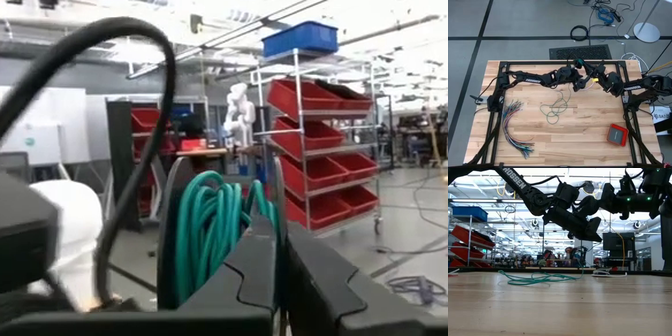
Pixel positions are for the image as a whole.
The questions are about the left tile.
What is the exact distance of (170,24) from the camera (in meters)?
4.975

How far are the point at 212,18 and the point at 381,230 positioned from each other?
342.2 cm

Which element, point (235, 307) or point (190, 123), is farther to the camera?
point (190, 123)

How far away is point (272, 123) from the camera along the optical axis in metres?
3.341

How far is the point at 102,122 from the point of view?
4972mm

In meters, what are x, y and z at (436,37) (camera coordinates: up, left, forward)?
(1.792, -2.903, 4.936)

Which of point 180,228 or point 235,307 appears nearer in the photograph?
point 235,307

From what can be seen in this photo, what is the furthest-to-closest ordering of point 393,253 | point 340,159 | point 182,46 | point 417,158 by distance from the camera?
point 417,158 → point 182,46 → point 340,159 → point 393,253

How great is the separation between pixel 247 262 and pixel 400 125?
6.274m

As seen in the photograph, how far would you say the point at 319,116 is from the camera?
10.276ft

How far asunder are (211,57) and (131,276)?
3463 millimetres

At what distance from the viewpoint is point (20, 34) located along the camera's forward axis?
484.0 cm

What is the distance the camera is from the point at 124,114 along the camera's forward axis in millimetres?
4545

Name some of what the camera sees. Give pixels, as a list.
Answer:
- teal cord (207, 227)
- teal coil (248, 210)

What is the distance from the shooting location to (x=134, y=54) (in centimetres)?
543.5

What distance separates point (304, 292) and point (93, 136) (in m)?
5.095

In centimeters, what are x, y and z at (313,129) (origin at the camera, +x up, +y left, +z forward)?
(33.4, -77.9, 319.2)

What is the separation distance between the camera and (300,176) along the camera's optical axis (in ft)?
9.971
